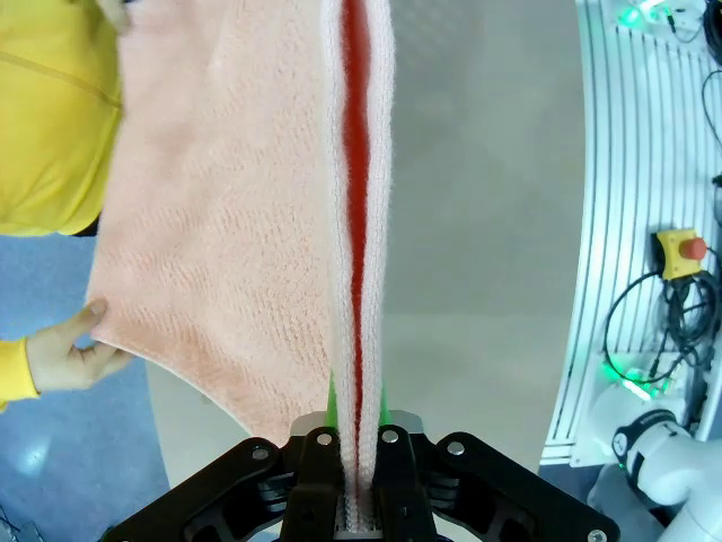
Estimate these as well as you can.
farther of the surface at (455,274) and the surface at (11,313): The surface at (11,313).
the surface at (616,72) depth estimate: 547 mm.
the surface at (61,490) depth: 1774 mm.
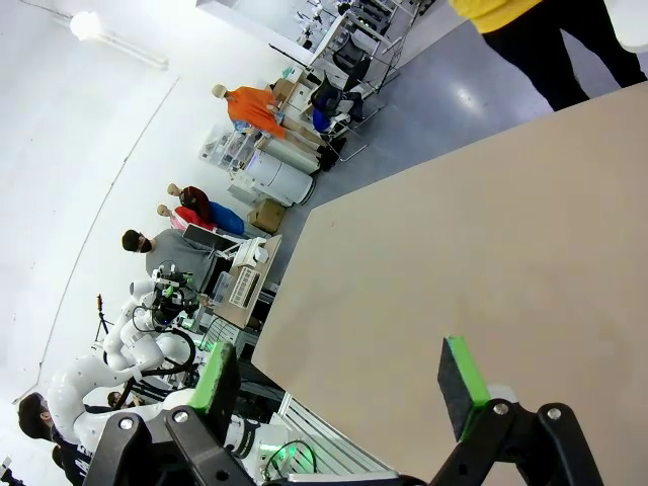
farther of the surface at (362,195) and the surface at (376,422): The surface at (362,195).
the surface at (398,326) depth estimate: 638 mm.
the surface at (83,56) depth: 3581 mm.
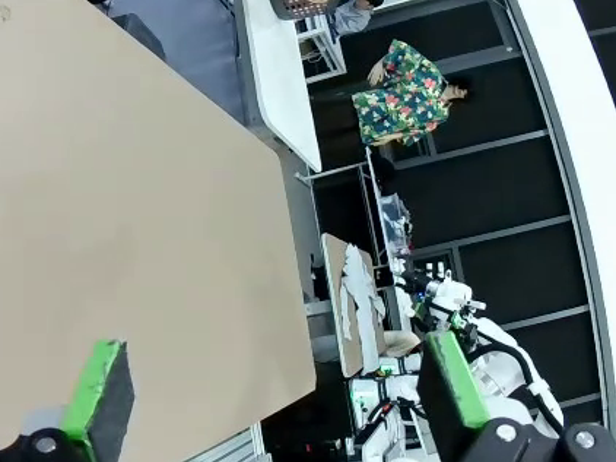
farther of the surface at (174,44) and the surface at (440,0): The surface at (440,0).
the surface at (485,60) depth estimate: 4202 mm.
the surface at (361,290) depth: 2518 mm.
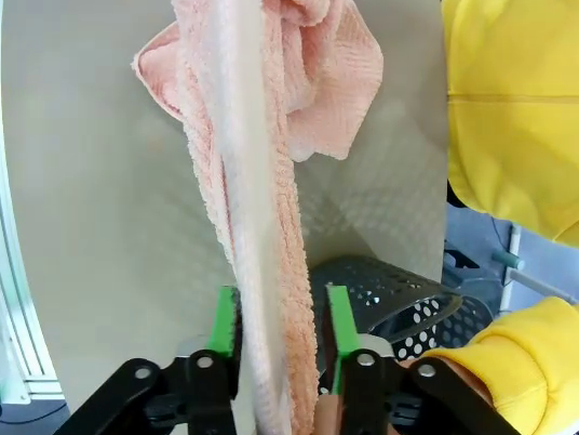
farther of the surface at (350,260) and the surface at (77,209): The surface at (350,260).
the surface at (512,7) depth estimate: 379 mm.
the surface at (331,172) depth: 503 mm.
